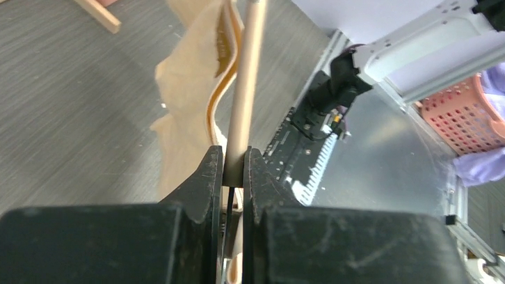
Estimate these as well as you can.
To fit around the pink basket @ (459, 113), the fingers should spread 0.158 meters.
